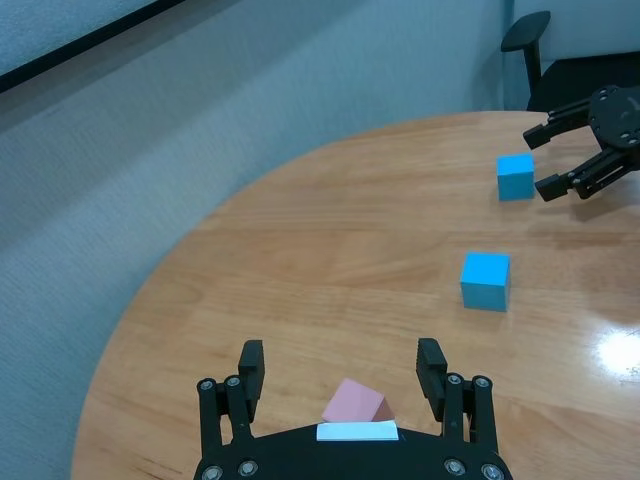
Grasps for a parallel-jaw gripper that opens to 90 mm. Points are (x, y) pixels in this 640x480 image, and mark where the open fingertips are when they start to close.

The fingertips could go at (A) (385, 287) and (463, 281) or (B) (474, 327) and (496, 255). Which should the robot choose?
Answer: B

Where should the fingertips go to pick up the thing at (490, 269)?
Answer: [[452, 284], [526, 292]]

